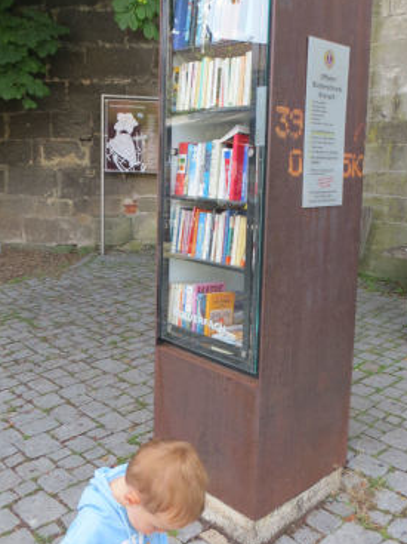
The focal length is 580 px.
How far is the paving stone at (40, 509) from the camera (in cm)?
284.8
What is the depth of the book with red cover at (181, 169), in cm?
285.5
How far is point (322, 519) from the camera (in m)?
2.79
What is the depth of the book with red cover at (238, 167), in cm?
259.8
